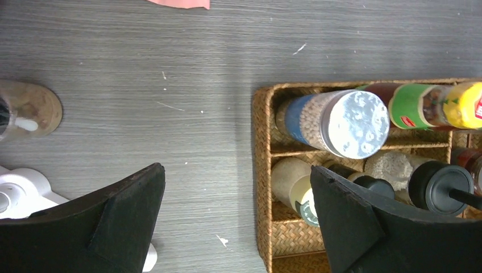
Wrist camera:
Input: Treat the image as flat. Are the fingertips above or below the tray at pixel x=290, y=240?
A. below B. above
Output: B.
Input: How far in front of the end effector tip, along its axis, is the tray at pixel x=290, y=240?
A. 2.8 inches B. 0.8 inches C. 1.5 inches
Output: C.
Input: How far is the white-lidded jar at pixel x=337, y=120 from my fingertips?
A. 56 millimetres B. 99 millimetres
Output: B.
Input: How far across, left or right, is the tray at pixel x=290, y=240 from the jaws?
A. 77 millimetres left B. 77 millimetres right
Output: B.
